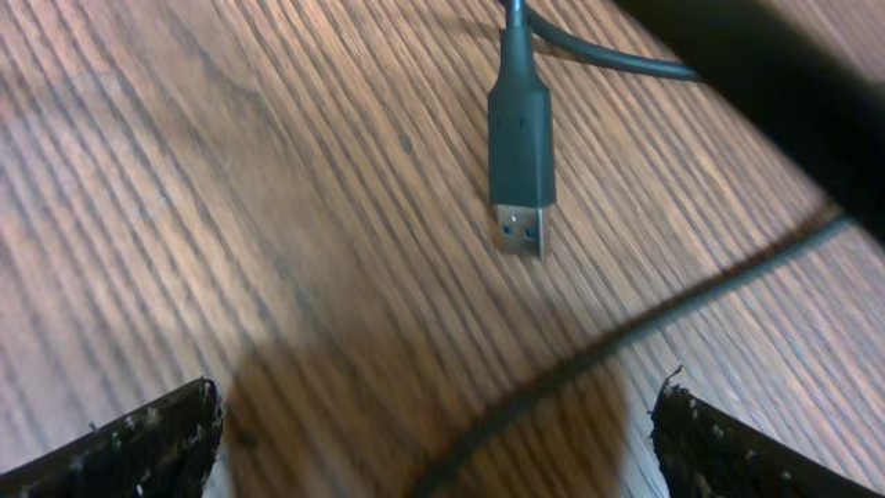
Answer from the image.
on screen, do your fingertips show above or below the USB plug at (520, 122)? The fingertips appear below the USB plug at (520, 122) in the picture.
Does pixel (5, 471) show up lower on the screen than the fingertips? Yes.
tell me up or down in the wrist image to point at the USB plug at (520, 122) Up, as the camera sees it.
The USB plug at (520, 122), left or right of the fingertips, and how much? From here, 0.019 metres right.
